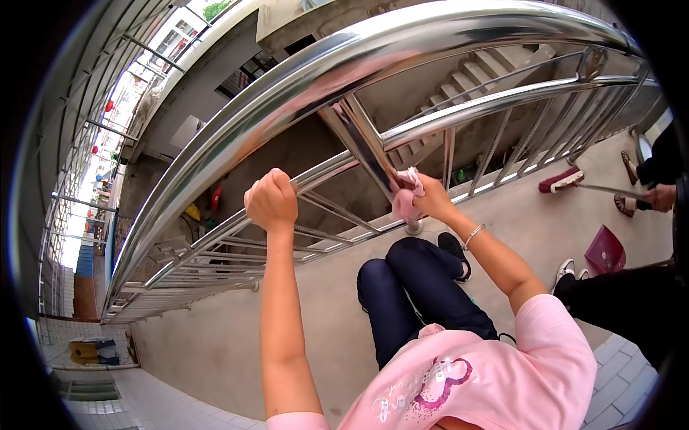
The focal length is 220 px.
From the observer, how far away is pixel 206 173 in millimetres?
207

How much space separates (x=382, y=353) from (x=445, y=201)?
1.479ft

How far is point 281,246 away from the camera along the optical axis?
0.328m

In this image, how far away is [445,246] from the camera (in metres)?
0.915

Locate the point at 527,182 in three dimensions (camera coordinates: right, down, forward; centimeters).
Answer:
(87.6, -23.4, 84.3)

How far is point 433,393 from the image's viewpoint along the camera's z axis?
0.202 m

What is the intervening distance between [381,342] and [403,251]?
0.876 ft

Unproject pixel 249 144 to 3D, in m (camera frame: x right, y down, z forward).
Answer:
(-0.106, -0.085, 0.195)

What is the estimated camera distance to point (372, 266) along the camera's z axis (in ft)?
2.070

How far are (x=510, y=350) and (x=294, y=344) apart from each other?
29.7 centimetres

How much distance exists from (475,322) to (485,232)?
0.274 meters

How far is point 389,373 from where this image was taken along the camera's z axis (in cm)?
29.4

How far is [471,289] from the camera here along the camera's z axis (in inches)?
33.37

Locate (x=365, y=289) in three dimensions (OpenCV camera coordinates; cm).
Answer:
(3.4, 17.3, 61.6)

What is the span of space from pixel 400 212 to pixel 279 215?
0.273 m

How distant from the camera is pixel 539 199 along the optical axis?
75.9 centimetres

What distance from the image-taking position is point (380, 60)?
154 mm

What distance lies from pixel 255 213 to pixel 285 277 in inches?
4.72
